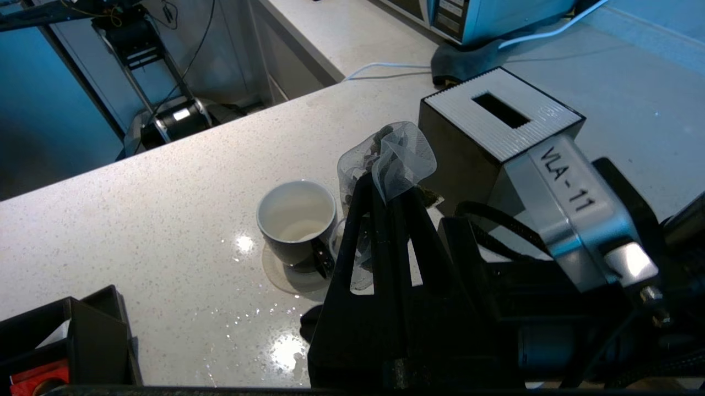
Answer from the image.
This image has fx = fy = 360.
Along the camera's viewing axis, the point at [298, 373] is 38.5 cm out.
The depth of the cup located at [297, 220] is 43.6 cm.
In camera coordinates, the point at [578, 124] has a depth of 39.6 cm.
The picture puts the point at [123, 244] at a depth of 49.6 cm.
